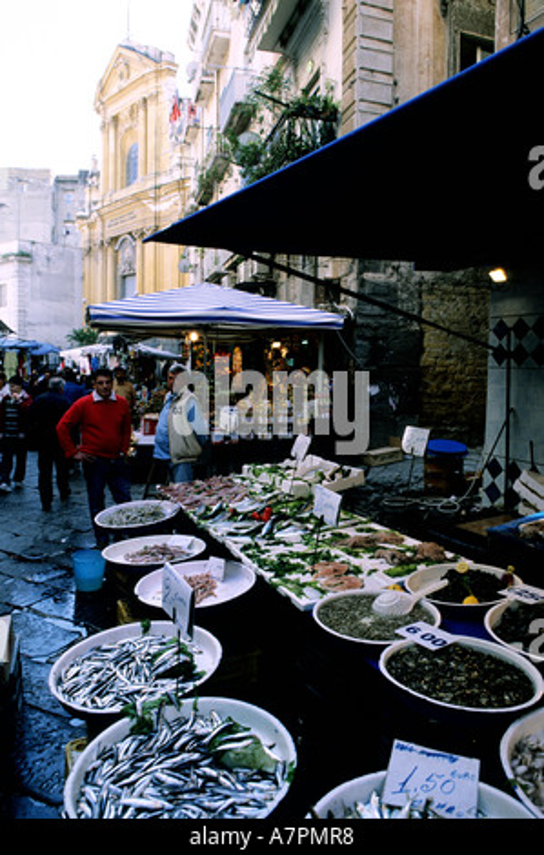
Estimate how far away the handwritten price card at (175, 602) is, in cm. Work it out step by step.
Opposite edges: (166, 564), (190, 639)
Actual size ~ 39.3 cm
Size in the image = sqrt((190 - 166)**2 + (639 - 564)**2) = 79 px
Focal length ~ 530 px
Distance = focal length * actual size / size in the image = 530 * 39.3 / 79 = 263.7 cm
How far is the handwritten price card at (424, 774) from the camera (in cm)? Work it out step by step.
Opposite edges: (386, 772), (478, 790)
Actual size ~ 30.4 cm
Size in the image = sqrt((478 - 386)**2 + (790 - 772)**2) = 94 px
Distance = focal length * actual size / size in the image = 530 * 30.4 / 94 = 171.4 cm
